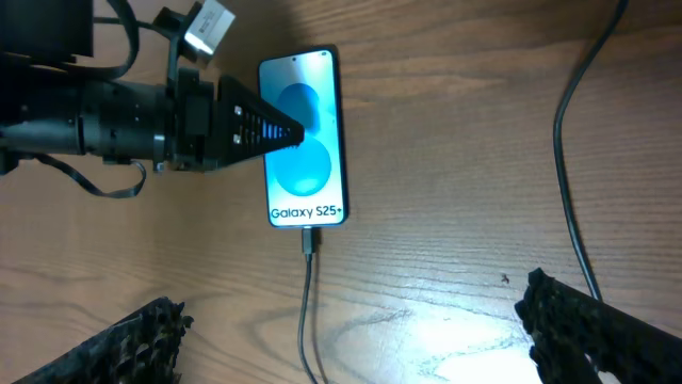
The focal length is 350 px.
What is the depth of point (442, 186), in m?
0.275
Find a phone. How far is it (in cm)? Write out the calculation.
Pixel: (299, 85)
Edge pixels: (297, 53), (309, 225)
Span in the image = √((309 - 297)² + (225 - 53)²) = 172 px
True span ≈ 16.1 cm
Distance = focal length × true span / span in the image = 350 × 16.1 / 172 = 32.8 cm
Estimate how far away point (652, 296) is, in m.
0.218
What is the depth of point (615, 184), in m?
0.224
